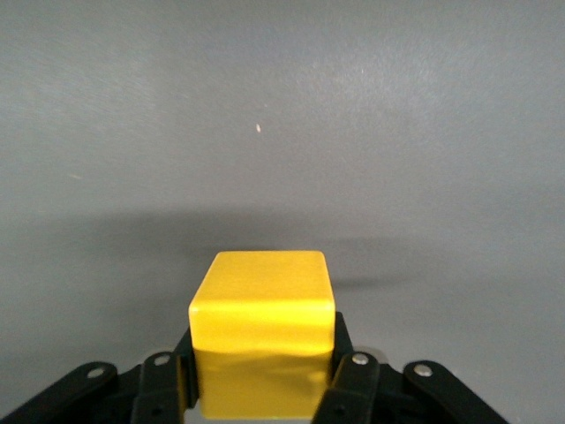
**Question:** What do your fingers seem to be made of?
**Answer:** They look like plastic, with metal screws.

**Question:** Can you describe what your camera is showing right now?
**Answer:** A yellow block sits between my two black gripper fingers, in front of a grey surface with a soft shadow on it.

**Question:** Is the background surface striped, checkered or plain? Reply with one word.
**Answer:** Plain

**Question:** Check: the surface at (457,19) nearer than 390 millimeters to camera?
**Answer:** Yes

